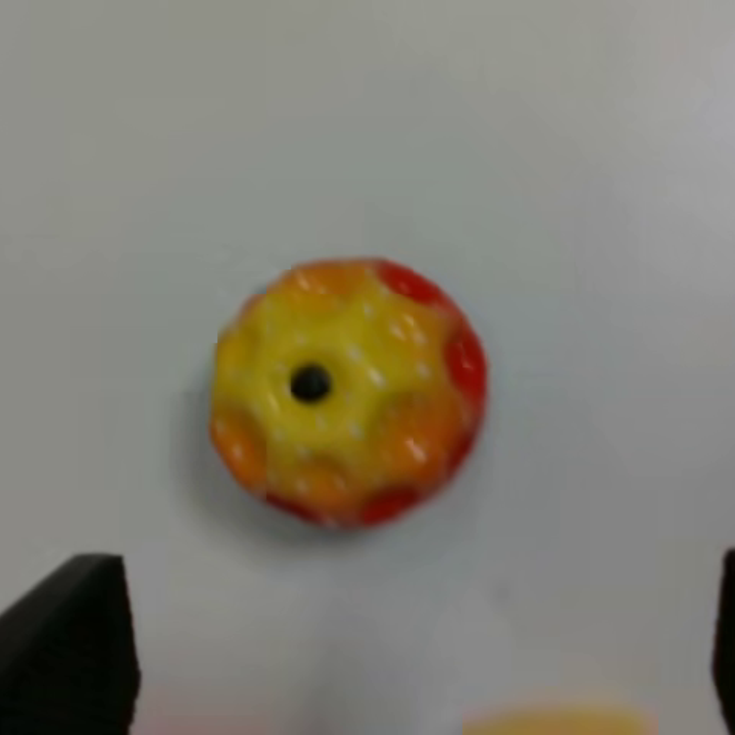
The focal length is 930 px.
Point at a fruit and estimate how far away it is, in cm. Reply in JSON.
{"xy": [348, 391], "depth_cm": 20.1}
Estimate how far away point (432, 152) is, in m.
0.245
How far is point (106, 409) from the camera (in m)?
0.245
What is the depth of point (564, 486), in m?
0.235
